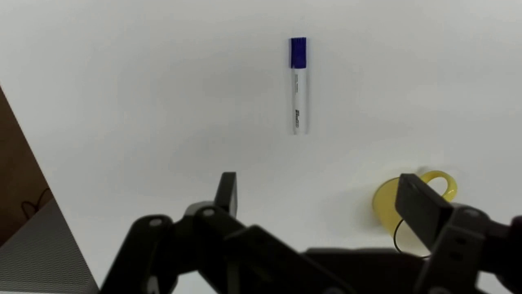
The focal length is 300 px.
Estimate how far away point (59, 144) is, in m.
0.409
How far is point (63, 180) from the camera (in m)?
0.431
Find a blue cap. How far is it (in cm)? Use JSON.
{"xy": [298, 42], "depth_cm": 37.4}
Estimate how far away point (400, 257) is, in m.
0.095
